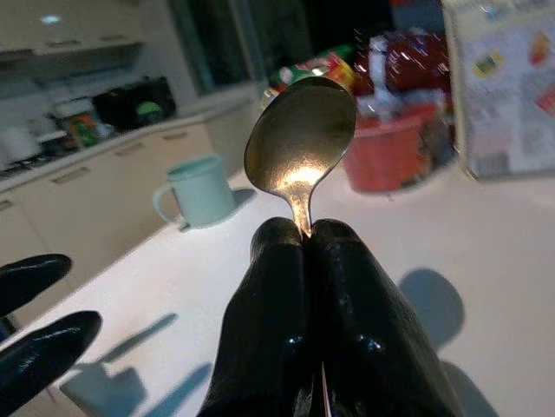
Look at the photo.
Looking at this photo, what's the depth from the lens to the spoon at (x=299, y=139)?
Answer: roughly 0.121 m
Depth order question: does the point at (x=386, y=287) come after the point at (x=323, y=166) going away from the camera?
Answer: no
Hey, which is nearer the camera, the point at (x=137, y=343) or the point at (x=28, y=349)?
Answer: the point at (x=28, y=349)
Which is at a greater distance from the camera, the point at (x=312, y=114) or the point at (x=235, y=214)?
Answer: the point at (x=235, y=214)
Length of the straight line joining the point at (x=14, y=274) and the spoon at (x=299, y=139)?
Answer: roughly 0.201 m
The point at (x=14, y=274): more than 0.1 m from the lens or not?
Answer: yes
